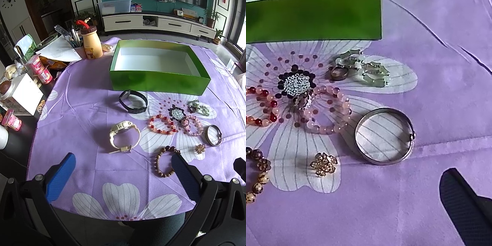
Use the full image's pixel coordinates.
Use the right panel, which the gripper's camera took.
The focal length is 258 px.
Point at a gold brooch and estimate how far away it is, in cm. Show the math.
Pixel: (323, 163)
Opposite edges: (317, 176), (331, 154)
Size in the image = √((331 - 317)² + (176 - 154)²) = 26 px
Actual size ≈ 2.4 cm
Distance = focal length · actual size / size in the image = 258 · 2.4 / 26 = 23.8 cm
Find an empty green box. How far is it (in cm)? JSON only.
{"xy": [296, 19], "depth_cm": 30.3}
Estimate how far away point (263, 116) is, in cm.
28.4
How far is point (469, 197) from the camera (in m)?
0.08
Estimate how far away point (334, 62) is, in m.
0.31
